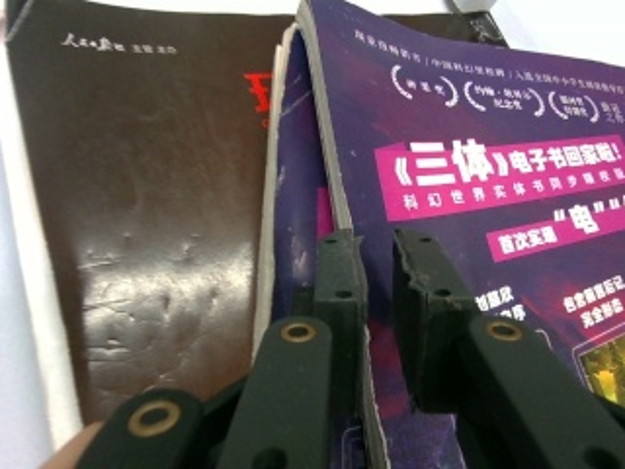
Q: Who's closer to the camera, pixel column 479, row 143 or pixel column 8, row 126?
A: In this photo, of pixel column 479, row 143 and pixel column 8, row 126, the one closer to the camera is pixel column 8, row 126.
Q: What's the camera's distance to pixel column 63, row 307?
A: The scene depth at pixel column 63, row 307 is 105 mm.
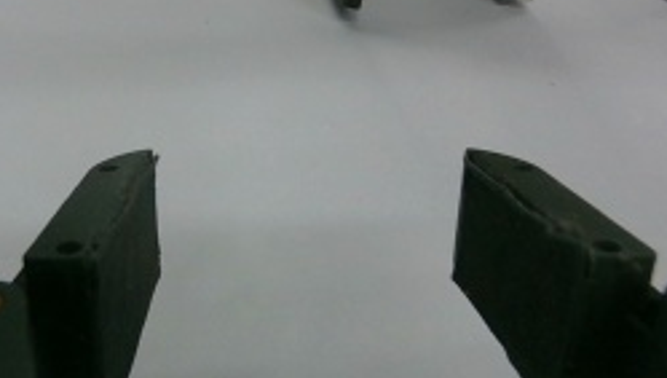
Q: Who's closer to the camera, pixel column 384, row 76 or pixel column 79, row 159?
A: In this photo, of pixel column 384, row 76 and pixel column 79, row 159, the one closer to the camera is pixel column 79, row 159.
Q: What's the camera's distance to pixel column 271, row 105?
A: The scene depth at pixel column 271, row 105 is 193 mm.
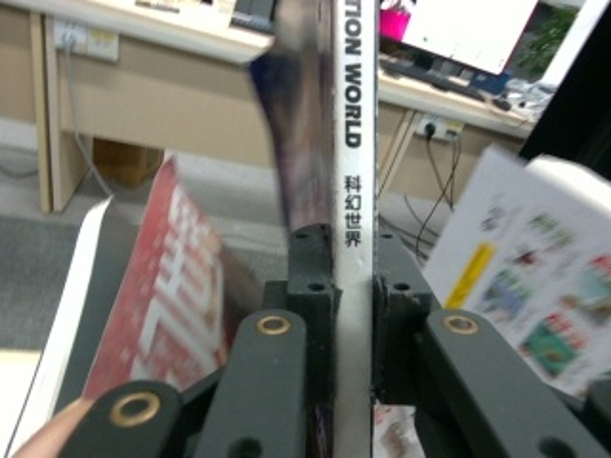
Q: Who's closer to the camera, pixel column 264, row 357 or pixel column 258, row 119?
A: In this photo, of pixel column 264, row 357 and pixel column 258, row 119, the one closer to the camera is pixel column 264, row 357.
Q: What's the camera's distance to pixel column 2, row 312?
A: The scene depth at pixel column 2, row 312 is 1109 mm.
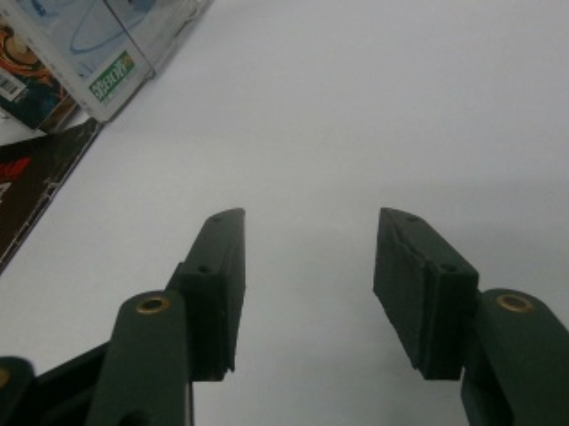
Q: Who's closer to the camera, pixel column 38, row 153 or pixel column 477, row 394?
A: In this photo, of pixel column 38, row 153 and pixel column 477, row 394, the one closer to the camera is pixel column 477, row 394.
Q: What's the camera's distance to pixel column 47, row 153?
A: The scene depth at pixel column 47, row 153 is 305 mm.
